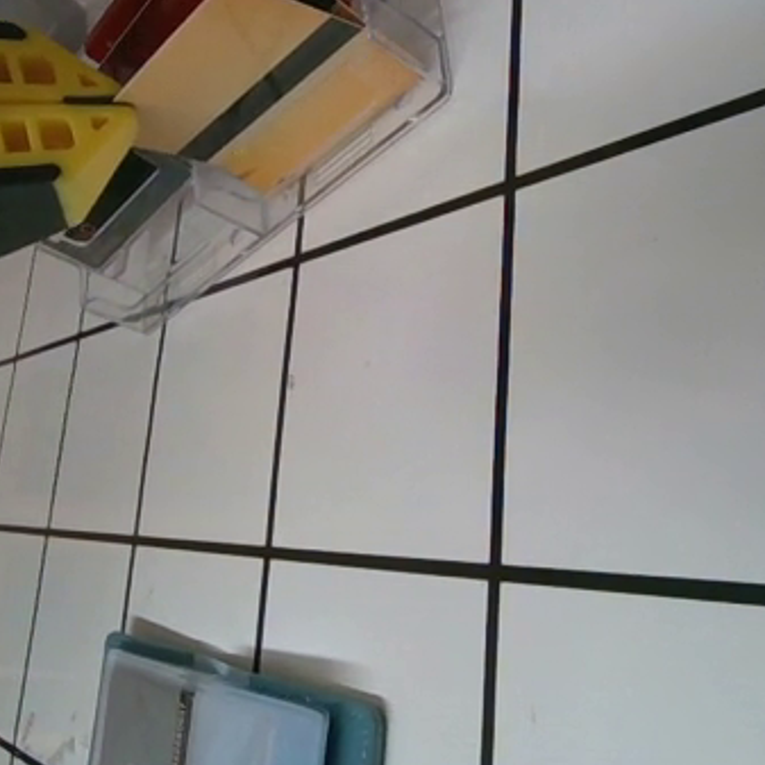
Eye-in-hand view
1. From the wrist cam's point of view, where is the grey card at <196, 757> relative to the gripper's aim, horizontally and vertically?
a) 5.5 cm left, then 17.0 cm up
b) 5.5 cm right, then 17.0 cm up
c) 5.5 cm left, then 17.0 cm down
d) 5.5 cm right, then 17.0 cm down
c) 5.5 cm left, then 17.0 cm down
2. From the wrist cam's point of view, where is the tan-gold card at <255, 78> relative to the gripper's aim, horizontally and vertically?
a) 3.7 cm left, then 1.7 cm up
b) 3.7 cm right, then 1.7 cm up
a) 3.7 cm left, then 1.7 cm up
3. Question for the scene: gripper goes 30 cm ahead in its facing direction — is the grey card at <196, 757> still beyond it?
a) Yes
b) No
b) No
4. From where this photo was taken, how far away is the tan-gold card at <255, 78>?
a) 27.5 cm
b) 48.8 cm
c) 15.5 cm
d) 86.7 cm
a) 27.5 cm
